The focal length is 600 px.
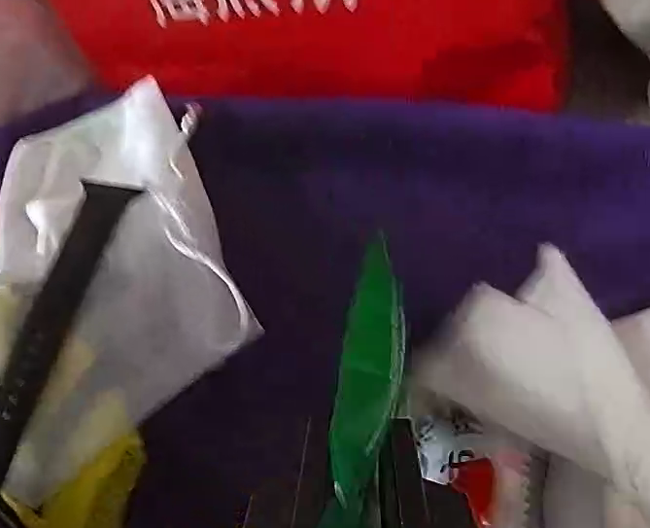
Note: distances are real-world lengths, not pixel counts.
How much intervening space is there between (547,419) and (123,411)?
4.95 inches

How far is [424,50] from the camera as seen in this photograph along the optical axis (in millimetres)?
208

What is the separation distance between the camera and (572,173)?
0.198 m

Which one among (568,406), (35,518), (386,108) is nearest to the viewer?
(568,406)

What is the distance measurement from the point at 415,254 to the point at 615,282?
0.237 ft

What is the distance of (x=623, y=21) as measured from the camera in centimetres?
18.7

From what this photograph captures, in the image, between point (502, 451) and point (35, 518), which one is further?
point (35, 518)

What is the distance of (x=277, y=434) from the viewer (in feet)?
0.630

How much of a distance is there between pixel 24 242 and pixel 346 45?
0.489 ft

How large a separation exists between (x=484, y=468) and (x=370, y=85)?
0.152 m

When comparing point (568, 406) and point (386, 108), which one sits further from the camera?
point (386, 108)

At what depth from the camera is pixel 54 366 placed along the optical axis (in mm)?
191

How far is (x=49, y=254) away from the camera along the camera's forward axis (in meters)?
0.215

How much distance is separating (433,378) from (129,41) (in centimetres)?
20.5

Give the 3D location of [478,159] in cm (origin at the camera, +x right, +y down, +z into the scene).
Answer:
(5.6, -3.9, 21.4)

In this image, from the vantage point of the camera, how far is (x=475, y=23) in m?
0.192

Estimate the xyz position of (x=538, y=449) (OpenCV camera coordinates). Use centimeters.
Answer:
(5.2, 4.5, 13.5)

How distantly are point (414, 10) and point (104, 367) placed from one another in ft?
0.528

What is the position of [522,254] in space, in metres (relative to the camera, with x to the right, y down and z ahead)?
(0.068, -0.004, 0.200)

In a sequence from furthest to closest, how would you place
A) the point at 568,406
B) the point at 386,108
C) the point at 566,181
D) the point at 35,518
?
the point at 386,108 → the point at 566,181 → the point at 35,518 → the point at 568,406

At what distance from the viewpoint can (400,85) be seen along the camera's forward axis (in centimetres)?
22.4

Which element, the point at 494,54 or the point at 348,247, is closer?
the point at 494,54

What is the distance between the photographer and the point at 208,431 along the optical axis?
199 mm
